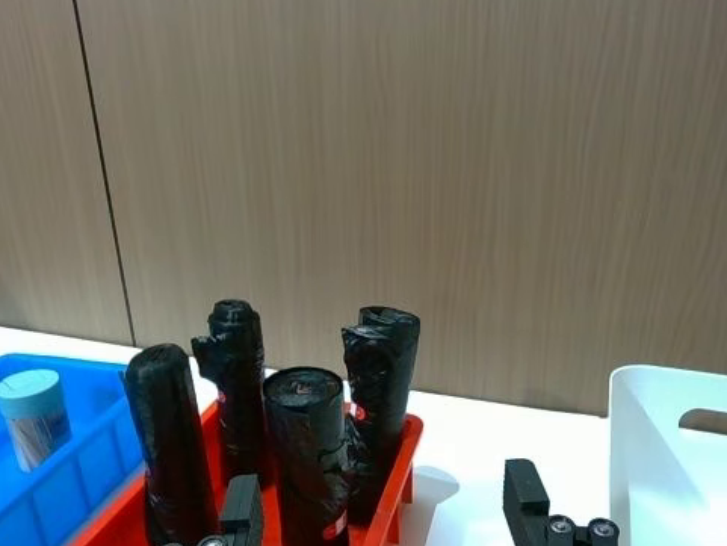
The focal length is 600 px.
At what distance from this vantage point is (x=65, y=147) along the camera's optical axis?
70.1 centimetres

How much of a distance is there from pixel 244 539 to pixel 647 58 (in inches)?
19.43

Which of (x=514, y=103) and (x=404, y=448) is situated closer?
(x=404, y=448)

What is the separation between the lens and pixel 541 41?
1.670 ft

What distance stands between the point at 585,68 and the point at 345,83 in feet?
0.710

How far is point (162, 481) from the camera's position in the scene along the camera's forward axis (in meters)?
0.376

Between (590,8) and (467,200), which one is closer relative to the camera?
(590,8)

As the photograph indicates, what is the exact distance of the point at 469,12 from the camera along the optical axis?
52.0cm

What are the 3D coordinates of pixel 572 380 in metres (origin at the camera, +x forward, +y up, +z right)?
(0.597, -0.109, 0.212)

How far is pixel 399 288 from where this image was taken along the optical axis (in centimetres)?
62.5

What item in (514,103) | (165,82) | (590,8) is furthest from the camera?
(165,82)

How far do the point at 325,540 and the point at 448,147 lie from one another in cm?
36.5

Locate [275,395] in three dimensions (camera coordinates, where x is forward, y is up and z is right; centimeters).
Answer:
(32.9, -6.8, -4.9)

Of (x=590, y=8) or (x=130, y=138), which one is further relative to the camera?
(x=130, y=138)

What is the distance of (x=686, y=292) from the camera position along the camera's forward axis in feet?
1.752

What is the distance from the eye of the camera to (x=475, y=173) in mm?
562

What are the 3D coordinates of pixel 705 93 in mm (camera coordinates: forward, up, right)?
(481, 145, 276)

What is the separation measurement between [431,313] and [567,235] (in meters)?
0.158

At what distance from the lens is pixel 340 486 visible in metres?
0.342

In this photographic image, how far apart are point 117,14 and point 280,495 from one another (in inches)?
20.95

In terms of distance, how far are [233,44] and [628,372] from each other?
47.3 cm

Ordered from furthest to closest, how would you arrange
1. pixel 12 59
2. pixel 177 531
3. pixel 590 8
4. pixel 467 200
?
pixel 12 59
pixel 467 200
pixel 590 8
pixel 177 531

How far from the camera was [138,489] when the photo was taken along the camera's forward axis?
1.292ft
